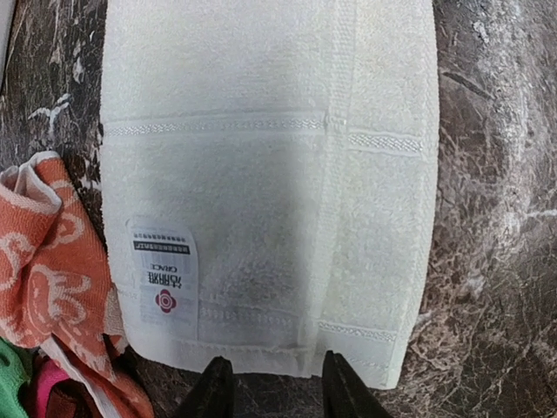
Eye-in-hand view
fingertips to the orange towel at <58, 300> under 0.064 metres? Reply YES or NO.
NO

Please estimate the fingertips' distance from the label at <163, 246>. Answer in meters.
0.065 metres from the fingertips.

